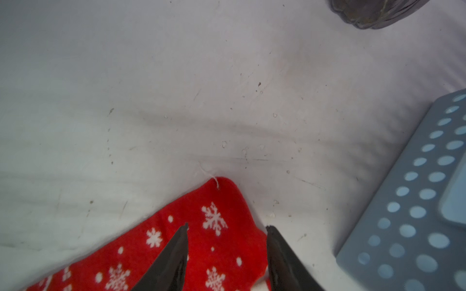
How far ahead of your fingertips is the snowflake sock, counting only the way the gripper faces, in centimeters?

1.2 cm

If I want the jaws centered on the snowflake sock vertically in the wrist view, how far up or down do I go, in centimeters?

down 4.0 cm

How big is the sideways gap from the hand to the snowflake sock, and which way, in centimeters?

left 0.2 cm

